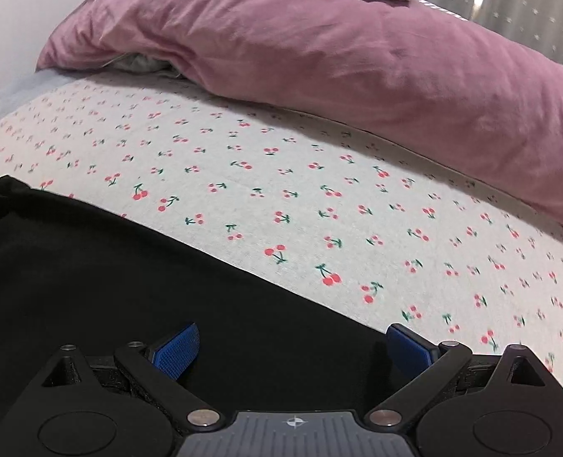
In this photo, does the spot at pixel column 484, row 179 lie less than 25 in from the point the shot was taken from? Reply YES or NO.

YES

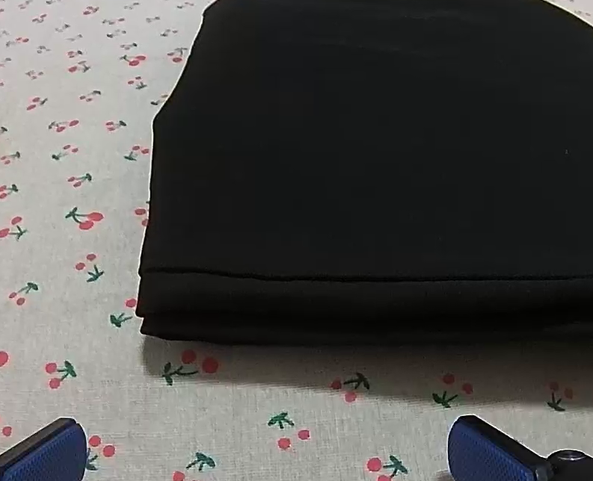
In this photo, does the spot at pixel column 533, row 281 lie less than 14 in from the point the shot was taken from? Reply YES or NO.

YES

